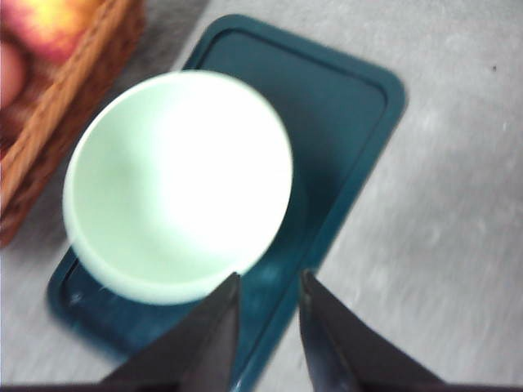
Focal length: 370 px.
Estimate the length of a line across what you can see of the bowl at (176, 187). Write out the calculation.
Physical size ≈ 13.6 cm
Opposite edges: (72, 246), (283, 125)
Size in the image = √((283 − 72)² + (246 − 125)²) = 243 px
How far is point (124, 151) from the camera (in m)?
0.236
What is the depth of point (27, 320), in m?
0.269
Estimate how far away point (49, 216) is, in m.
0.285
